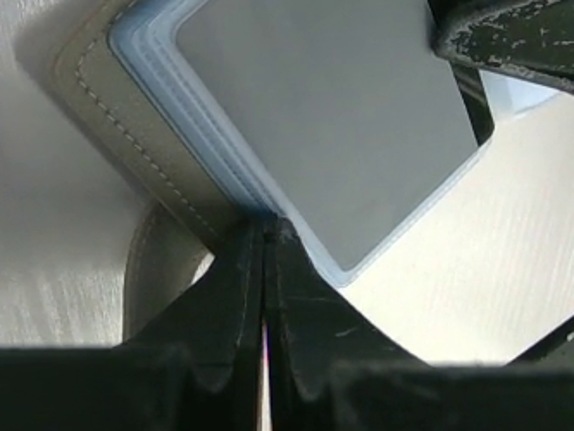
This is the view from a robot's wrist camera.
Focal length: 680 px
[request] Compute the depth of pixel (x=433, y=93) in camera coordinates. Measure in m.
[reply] 0.152 m, roughly.
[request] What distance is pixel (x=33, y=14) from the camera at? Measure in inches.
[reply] The camera is 4.0 in from pixel (x=33, y=14).
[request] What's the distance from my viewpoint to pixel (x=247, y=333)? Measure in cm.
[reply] Roughly 8.6 cm.
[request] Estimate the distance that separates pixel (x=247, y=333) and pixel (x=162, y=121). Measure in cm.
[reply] About 5.0 cm.
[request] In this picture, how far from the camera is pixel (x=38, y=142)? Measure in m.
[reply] Roughly 0.112 m from the viewpoint.
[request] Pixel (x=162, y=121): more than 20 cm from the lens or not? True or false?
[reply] false
